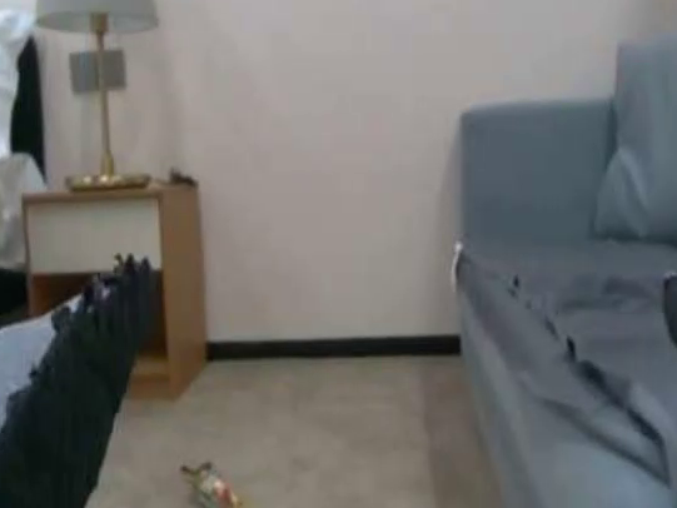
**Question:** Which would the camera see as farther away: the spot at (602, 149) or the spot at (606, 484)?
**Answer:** The spot at (602, 149)

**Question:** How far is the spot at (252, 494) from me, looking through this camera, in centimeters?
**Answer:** 119 centimeters

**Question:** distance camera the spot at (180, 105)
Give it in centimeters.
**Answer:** 198 centimeters

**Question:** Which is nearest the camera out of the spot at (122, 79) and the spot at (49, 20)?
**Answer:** The spot at (49, 20)

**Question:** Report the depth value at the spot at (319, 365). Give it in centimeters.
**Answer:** 190 centimeters

